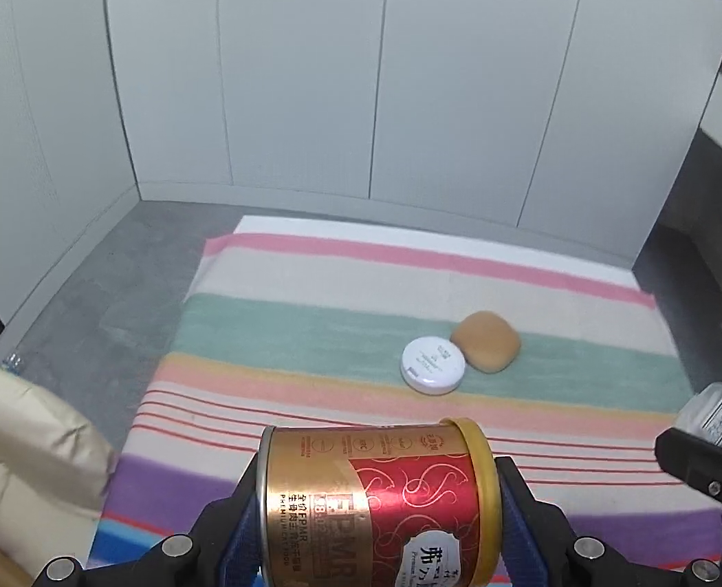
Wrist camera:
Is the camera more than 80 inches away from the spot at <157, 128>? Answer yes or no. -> no
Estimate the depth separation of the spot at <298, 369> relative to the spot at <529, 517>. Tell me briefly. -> Close to 11.4 inches.
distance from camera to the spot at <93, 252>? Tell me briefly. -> Around 49.1 inches.
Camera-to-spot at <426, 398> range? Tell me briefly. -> About 13.8 inches from the camera.
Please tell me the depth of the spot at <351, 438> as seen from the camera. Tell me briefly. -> Close to 4.2 inches.
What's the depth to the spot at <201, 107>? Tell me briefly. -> Approximately 47.0 inches.
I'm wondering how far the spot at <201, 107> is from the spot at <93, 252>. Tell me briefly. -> They're about 23.7 inches apart.
